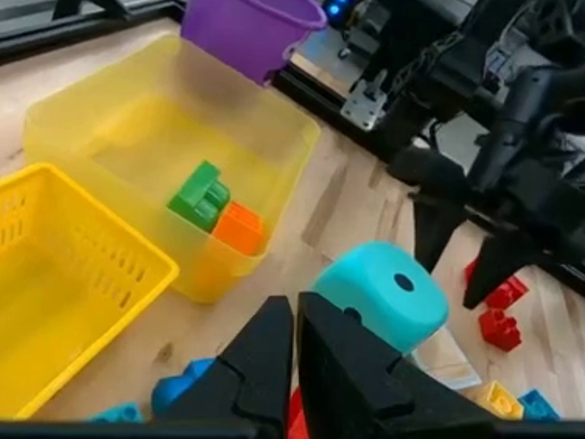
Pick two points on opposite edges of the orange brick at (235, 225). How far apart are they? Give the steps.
True size: about 3.8 cm
Opposite edges: (219, 216), (265, 243)
Size in the image = sqrt((265 - 219)^2 + (243 - 216)^2) = 53 px
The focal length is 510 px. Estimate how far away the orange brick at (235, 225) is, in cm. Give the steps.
Distance from the camera = focal length * true size / size in the image = 510 * 3.8 / 53 = 36.6 cm
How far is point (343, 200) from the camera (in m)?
0.584
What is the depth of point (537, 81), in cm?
41.4
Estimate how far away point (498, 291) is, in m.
0.560
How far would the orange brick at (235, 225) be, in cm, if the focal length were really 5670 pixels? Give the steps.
Distance from the camera = focal length * true size / size in the image = 5670 * 3.8 / 53 = 406.5 cm
